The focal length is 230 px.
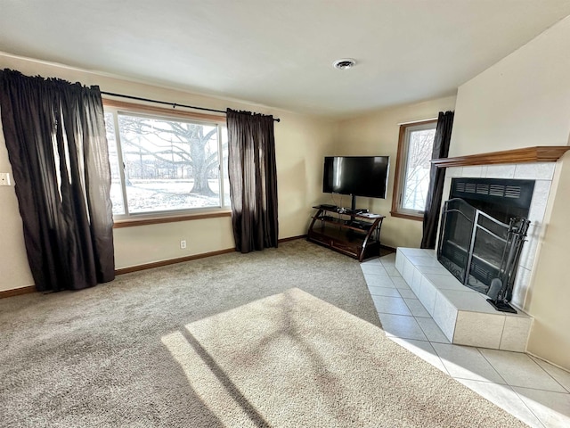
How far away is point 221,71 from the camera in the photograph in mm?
2379

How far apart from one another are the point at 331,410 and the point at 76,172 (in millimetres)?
3008

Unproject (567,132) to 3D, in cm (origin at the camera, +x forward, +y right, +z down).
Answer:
(150, 182, -53)

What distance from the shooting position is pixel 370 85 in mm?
2668

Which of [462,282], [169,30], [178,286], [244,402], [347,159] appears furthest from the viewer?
[347,159]

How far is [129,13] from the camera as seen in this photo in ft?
4.91

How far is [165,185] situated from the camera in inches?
120

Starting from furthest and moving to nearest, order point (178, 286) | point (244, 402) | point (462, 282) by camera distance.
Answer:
point (178, 286) > point (462, 282) > point (244, 402)

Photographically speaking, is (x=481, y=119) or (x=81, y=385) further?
(x=481, y=119)

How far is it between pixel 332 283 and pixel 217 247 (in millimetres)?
1836

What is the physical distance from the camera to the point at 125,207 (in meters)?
2.82

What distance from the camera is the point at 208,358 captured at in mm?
1612

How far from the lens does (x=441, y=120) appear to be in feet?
9.71

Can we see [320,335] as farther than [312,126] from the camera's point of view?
No

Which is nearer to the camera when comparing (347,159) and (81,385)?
(81,385)

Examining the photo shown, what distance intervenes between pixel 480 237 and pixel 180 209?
11.3ft

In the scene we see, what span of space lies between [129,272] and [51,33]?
2.39 meters

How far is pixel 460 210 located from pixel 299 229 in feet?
8.58

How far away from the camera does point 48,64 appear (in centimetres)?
223

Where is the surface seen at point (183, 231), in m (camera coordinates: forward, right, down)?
(3.25, -1.41, 0.24)

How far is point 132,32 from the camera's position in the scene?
1.70 m

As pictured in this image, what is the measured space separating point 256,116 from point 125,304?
289 centimetres

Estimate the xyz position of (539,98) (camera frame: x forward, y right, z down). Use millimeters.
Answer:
(1688, 1845, -837)
